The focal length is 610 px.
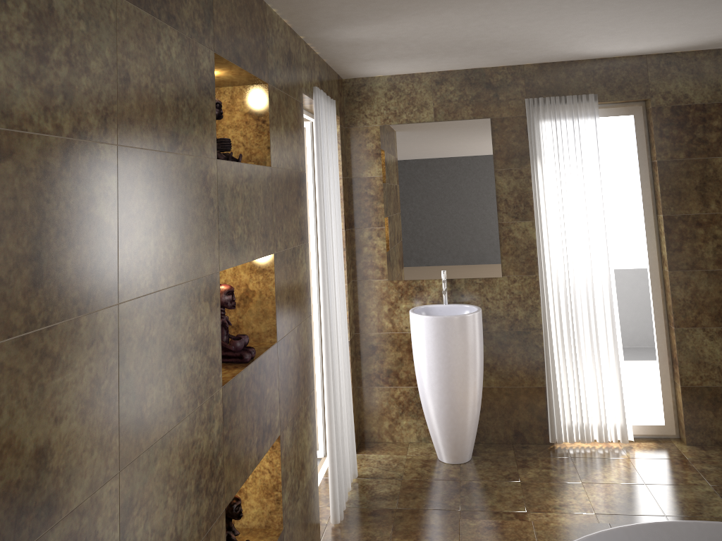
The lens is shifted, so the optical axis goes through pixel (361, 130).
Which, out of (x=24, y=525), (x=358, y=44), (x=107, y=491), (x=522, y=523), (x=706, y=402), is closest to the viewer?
(x=24, y=525)

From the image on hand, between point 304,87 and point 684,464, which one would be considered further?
point 684,464

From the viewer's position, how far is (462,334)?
3.68 metres

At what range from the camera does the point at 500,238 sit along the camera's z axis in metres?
4.11

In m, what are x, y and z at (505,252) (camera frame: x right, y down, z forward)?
(0.97, 0.82, 4.10)

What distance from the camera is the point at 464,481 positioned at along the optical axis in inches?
137

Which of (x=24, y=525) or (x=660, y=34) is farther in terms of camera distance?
(x=660, y=34)

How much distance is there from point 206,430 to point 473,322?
7.49 feet

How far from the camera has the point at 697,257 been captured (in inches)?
154

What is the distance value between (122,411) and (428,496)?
2.57 metres

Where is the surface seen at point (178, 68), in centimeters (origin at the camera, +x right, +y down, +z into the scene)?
(-52, -18, 174)

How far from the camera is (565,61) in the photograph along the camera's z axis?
4160 millimetres

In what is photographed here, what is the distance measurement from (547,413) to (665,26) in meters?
2.53

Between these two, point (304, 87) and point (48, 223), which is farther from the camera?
point (304, 87)

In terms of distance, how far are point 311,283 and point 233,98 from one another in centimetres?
185

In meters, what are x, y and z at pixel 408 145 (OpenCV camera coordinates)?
(0.33, 0.10, 4.26)

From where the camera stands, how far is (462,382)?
3.66m

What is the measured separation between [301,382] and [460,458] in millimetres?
1510

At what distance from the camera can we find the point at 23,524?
1.04m

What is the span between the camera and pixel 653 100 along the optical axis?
4046 mm

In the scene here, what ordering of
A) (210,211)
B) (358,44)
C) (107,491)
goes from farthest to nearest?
(358,44) → (210,211) → (107,491)

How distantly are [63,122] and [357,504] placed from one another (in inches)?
116

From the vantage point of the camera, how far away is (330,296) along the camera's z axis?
10.8ft
